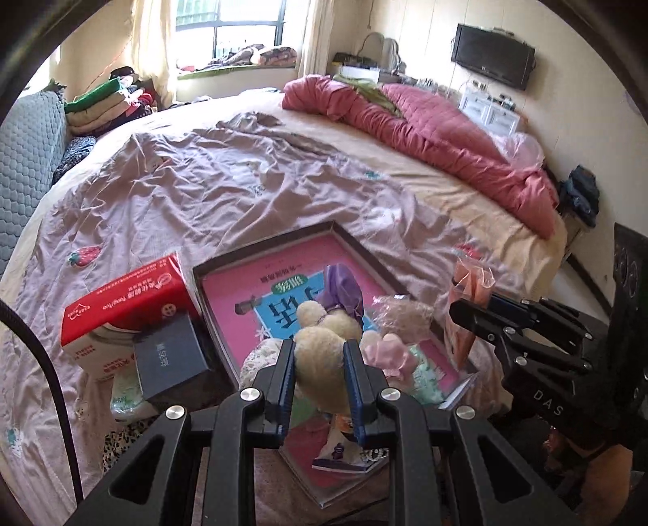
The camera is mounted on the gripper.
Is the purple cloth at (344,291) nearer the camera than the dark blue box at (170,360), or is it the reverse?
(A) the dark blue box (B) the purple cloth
(B) the purple cloth
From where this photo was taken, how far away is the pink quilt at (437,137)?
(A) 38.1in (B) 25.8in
(B) 25.8in
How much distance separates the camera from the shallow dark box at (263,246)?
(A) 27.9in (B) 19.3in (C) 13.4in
(C) 13.4in
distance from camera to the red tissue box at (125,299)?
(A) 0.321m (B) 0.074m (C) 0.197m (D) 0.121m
(C) 0.197m
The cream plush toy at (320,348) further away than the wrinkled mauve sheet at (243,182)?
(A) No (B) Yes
(A) No
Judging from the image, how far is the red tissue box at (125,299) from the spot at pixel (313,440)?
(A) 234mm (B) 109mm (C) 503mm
(A) 234mm
